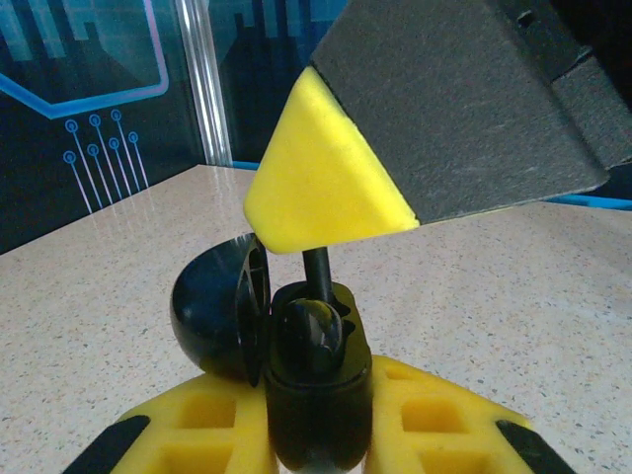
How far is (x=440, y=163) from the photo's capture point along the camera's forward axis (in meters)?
0.066

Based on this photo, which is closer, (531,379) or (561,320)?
(531,379)

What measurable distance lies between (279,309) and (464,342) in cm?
25.2

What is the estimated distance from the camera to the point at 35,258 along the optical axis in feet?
1.501

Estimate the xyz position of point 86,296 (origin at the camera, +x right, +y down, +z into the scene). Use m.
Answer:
(-0.229, 0.060, 0.380)

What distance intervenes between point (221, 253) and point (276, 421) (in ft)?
0.108

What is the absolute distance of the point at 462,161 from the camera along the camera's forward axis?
6.6cm

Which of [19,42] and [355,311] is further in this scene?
[19,42]

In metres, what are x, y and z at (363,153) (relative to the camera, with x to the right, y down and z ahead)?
(0.008, -0.015, 0.068)

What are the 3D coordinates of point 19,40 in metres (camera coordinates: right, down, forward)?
(-0.359, -0.237, 0.461)

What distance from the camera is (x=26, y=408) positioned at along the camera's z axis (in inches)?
10.46

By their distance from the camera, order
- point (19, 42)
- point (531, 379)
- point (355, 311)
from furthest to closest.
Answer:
1. point (19, 42)
2. point (531, 379)
3. point (355, 311)

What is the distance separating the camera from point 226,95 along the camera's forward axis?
2.382 ft

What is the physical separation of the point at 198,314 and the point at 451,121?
0.054 m

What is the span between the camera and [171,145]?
690mm

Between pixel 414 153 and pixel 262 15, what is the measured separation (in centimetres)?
66.7

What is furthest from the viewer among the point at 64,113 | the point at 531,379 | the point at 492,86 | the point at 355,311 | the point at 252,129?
the point at 252,129

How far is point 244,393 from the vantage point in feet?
0.223

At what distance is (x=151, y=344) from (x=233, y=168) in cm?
45.6

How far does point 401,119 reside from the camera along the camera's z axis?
2.61 inches

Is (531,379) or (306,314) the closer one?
(306,314)

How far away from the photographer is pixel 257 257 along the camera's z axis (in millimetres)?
89

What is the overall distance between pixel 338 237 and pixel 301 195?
1.1 cm
